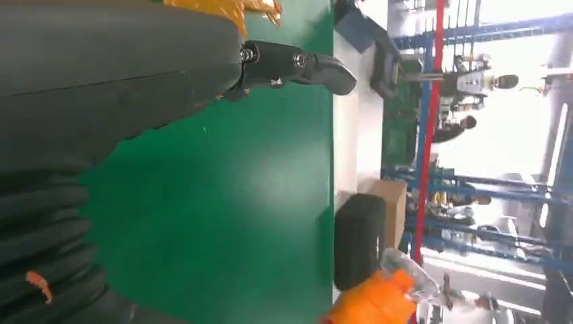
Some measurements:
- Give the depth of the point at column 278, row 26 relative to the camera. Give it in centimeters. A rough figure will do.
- 46 centimeters
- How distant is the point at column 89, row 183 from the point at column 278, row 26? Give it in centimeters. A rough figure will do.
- 36 centimeters
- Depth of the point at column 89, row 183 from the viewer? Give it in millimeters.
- 243 millimeters
